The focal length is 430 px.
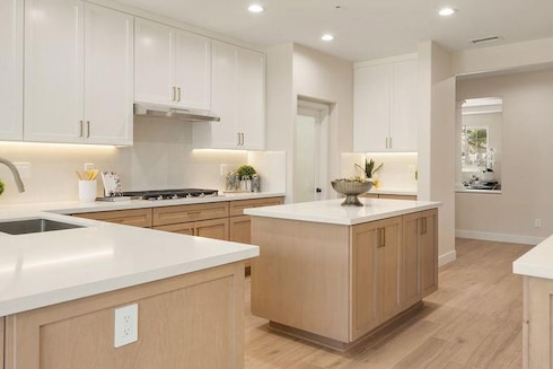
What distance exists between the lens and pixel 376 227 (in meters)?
2.92

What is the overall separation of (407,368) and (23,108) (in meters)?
3.28

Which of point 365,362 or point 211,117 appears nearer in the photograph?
point 365,362

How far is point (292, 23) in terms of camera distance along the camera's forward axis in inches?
168

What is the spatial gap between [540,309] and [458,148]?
6.26 meters

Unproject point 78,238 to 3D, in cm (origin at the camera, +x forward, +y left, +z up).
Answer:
(182, 81, -22)

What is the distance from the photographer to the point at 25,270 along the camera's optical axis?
130 centimetres

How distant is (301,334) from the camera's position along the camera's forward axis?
3.05m

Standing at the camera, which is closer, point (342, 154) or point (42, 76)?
point (42, 76)

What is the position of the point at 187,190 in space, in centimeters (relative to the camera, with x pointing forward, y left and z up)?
(459, 93, -6)

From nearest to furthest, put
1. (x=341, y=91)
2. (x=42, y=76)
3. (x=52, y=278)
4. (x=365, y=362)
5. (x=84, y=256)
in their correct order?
(x=52, y=278)
(x=84, y=256)
(x=365, y=362)
(x=42, y=76)
(x=341, y=91)

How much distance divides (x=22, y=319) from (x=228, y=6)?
3432 millimetres

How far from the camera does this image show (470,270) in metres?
4.91

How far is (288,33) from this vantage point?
4622 mm

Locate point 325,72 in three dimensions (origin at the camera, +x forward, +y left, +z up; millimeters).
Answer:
(5457, -641, 1448)

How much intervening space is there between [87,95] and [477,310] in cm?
378

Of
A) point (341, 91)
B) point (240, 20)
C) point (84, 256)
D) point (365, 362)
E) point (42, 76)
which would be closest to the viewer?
point (84, 256)

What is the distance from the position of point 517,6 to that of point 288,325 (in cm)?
339

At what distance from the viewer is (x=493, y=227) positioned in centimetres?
668

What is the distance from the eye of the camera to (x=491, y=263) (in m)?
5.21

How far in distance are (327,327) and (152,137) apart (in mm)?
2766

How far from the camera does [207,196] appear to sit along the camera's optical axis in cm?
433

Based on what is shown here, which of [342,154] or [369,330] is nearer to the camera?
[369,330]
